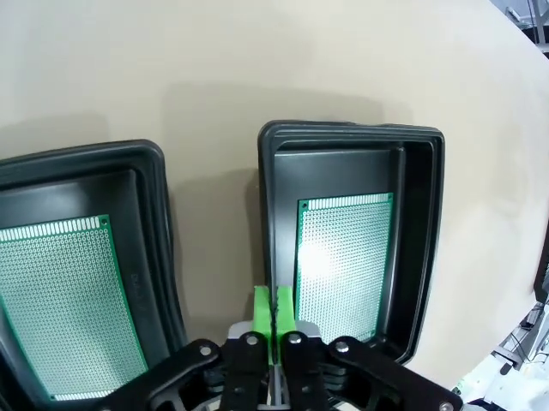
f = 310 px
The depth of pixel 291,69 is 170 mm.
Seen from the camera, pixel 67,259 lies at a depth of 133 mm.
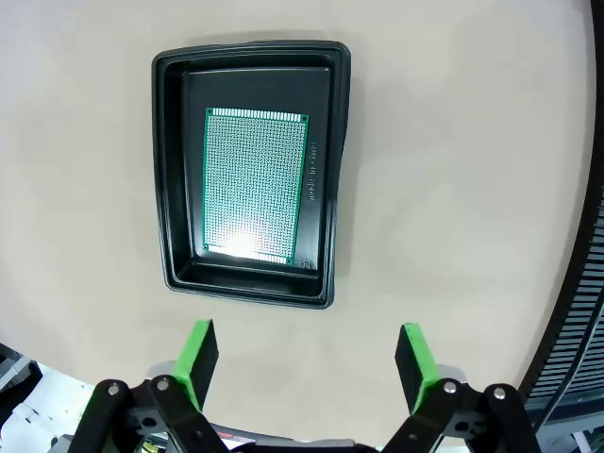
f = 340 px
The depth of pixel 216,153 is 255 mm.
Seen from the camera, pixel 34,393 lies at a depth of 509 mm.
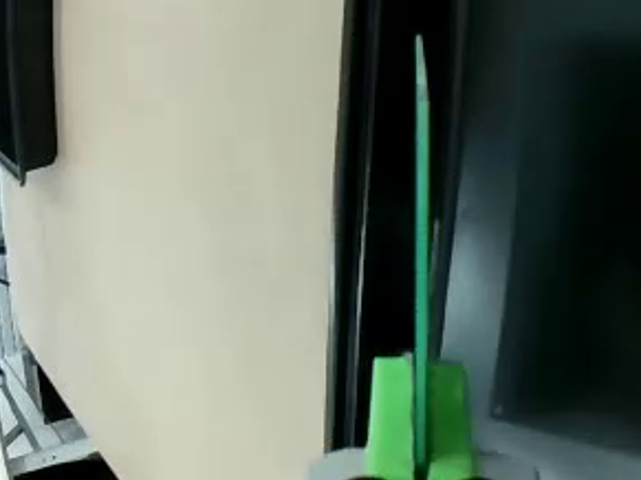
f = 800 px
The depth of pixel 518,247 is 204 mm.
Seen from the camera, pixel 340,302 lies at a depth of 221 mm.
